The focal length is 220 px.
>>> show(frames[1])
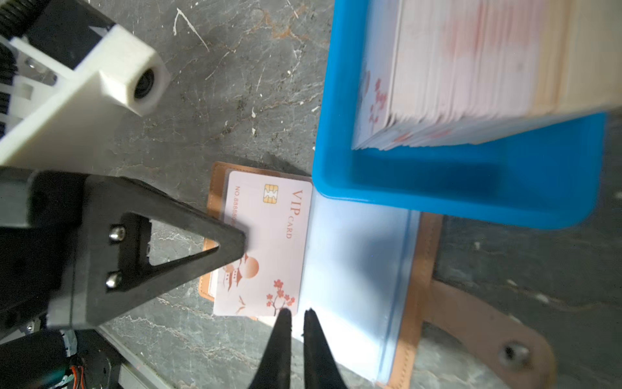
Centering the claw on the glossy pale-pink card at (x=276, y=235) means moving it 1.7 cm left and 0.0 cm up.
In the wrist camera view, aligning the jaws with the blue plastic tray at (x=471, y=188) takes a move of 8.9 cm right and 4.0 cm up.
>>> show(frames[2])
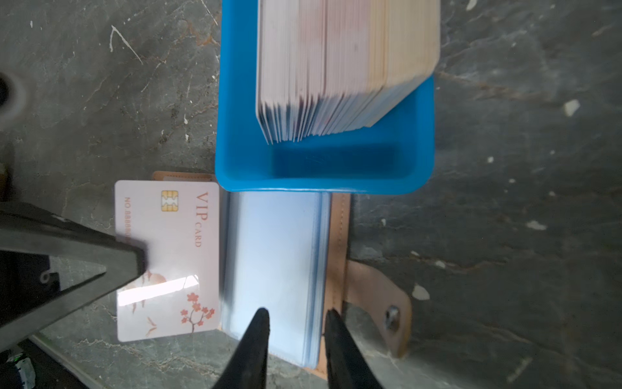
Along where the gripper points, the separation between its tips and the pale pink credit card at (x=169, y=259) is 3.4 cm.
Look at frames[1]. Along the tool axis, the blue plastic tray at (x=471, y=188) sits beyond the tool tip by 4.2 cm.
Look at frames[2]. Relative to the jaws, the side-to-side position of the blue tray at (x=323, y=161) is 1.3 cm right.
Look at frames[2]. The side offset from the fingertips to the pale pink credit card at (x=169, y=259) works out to 7.7 cm left.
